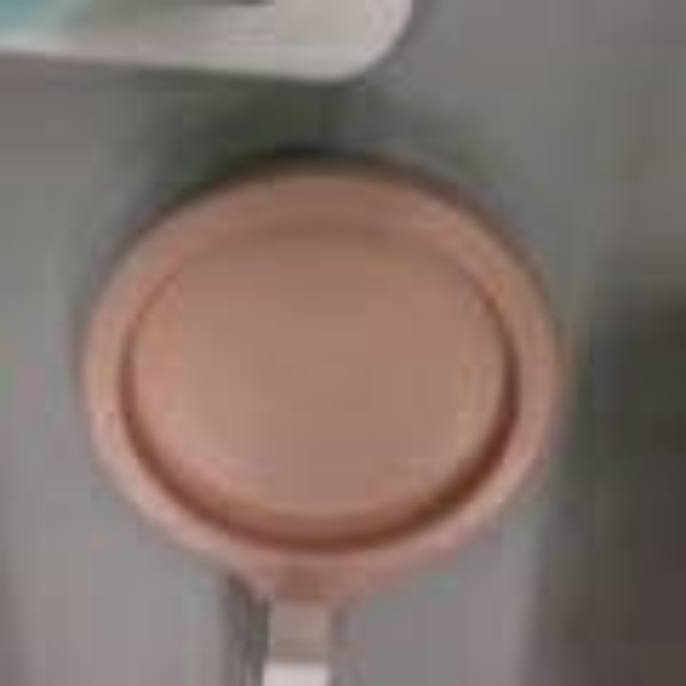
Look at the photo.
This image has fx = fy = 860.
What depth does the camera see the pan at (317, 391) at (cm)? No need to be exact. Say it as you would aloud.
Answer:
twenty-six centimetres
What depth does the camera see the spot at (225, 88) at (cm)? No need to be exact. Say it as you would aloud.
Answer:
twenty-two centimetres
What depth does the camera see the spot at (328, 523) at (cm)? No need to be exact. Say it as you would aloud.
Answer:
twenty-eight centimetres
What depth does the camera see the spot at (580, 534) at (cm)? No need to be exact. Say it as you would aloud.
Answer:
twenty-nine centimetres
